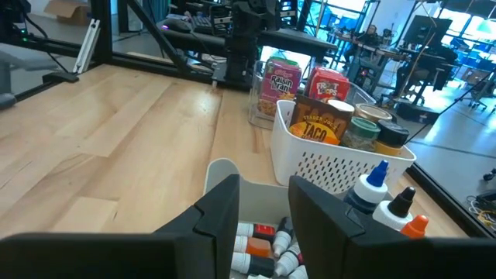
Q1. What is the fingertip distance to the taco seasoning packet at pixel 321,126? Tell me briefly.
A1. Something like 10.6 inches.

